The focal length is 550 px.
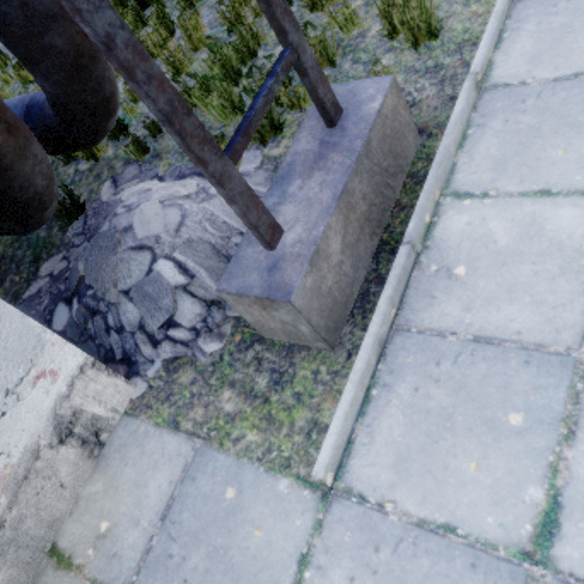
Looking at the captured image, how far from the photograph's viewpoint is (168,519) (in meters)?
3.25

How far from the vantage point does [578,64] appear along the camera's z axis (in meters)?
3.74

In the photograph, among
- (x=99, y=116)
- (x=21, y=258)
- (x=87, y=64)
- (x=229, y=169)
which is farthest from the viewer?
(x=21, y=258)

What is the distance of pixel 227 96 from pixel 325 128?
2.06 metres

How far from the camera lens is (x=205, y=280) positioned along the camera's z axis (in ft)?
13.4

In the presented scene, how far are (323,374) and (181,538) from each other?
1.26m

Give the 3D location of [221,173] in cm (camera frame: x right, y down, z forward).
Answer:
(-37, -61, 279)

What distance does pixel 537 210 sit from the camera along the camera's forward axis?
10.7 ft

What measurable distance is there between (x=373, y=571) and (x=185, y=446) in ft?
4.76

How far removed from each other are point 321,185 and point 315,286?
2.16ft

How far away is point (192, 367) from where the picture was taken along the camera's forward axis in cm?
386

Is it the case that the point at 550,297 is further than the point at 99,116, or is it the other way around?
the point at 99,116

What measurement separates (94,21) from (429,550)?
268 cm

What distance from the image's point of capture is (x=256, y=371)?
11.7 ft

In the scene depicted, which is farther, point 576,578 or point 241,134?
point 241,134

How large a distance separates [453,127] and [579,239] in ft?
3.93

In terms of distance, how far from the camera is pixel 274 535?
2.89 m

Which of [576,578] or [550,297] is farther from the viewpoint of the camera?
[550,297]

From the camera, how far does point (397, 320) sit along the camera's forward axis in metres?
3.28

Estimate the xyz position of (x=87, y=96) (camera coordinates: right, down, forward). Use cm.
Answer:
(-157, -149, 412)

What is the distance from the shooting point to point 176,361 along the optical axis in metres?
3.97

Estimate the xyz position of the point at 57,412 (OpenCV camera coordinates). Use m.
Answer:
(-1.55, 0.79, 3.52)

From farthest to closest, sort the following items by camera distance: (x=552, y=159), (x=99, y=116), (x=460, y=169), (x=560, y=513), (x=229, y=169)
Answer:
(x=99, y=116), (x=460, y=169), (x=552, y=159), (x=229, y=169), (x=560, y=513)
